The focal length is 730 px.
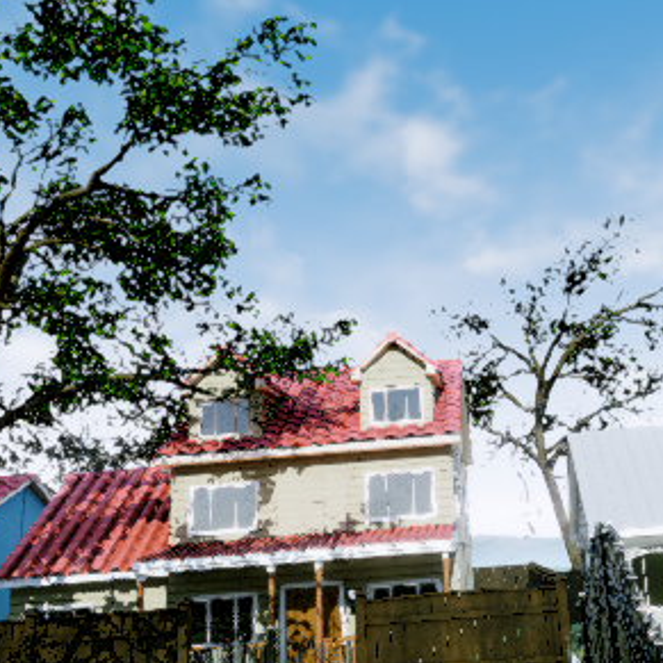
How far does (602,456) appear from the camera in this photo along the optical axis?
21.3 meters

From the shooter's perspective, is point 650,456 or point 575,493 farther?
point 575,493

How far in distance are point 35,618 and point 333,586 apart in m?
6.97

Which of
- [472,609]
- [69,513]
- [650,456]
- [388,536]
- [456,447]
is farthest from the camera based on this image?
[69,513]

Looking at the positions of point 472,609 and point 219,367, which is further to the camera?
point 219,367

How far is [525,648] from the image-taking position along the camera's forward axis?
14.8m

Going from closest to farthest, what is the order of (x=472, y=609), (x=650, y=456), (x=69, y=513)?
(x=472, y=609) → (x=650, y=456) → (x=69, y=513)

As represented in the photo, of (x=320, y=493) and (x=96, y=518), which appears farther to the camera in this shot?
(x=96, y=518)

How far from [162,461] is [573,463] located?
12.8 meters

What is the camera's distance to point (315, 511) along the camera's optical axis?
20.8 metres

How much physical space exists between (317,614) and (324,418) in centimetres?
589

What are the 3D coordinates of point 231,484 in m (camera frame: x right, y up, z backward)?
(-2.60, -4.42, -21.56)

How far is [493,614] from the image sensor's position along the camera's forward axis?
1518 cm

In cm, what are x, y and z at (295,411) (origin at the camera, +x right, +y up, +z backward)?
(-89, -253, -2296)

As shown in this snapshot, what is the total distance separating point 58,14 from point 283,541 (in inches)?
697

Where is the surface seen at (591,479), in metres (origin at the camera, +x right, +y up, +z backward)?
(7.83, -4.50, -20.58)

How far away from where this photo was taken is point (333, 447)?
2067 centimetres

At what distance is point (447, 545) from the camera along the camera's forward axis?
58.0 ft

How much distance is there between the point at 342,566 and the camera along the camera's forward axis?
792 inches

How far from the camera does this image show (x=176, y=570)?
19.2 meters

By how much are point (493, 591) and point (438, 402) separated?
7516 mm

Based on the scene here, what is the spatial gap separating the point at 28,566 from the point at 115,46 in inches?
667

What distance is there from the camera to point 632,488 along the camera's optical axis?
19833 mm
